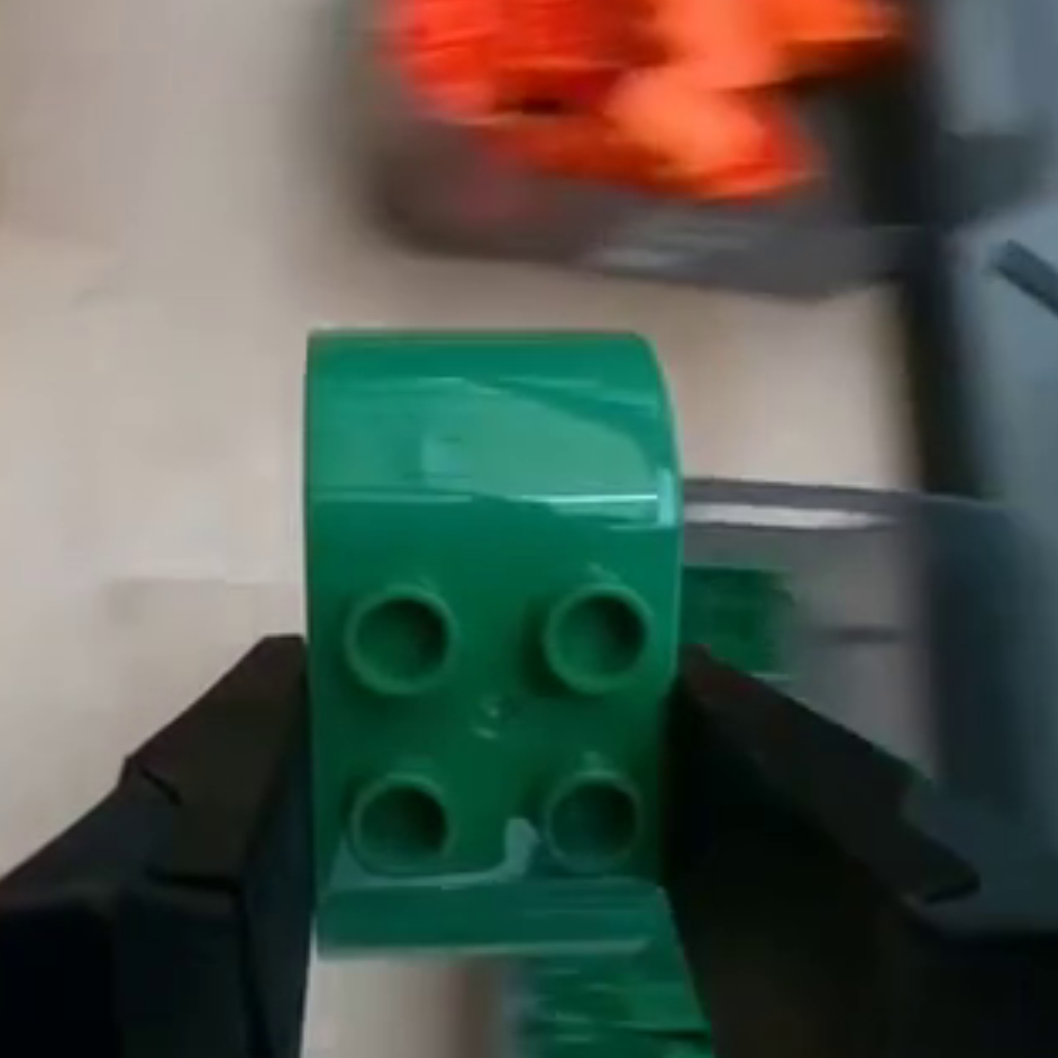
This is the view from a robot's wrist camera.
If they were matching objects, which would take up more pixels in this wrist-camera shot, the green block at pixel (490,439) or the orange block at pixel (705,25)? Answer: the green block
If the camera's far clipping plane were pulled steadily inward, which of the orange block at pixel (705,25) or the green block at pixel (490,439) would get clipped first? Answer: the orange block
Sweeping your eyes across the image from right to left, which do you reach first, the green block at pixel (490,439) or the orange block at pixel (705,25)? Answer: the orange block
From the camera's own point of view, is the orange block at pixel (705,25) toward its right or left? Answer: right
